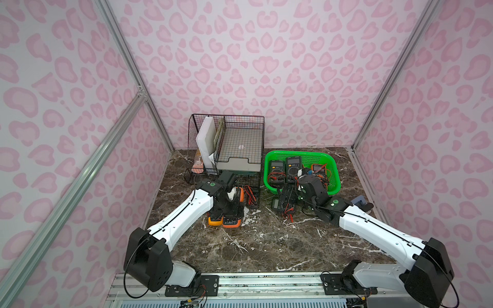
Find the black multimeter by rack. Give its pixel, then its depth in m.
(252, 197), 0.953 m
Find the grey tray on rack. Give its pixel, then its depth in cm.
(239, 150), 105.3 cm
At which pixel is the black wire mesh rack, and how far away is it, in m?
(230, 148), 1.073 m
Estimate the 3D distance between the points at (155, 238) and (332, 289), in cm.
67.8
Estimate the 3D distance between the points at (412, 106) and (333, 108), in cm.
34.1
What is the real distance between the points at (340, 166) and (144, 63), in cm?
114.4
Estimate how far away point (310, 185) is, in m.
0.600
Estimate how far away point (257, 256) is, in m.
0.824
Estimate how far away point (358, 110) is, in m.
1.073
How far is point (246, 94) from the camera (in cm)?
100.0
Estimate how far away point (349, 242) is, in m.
0.856
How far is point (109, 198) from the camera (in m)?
0.758
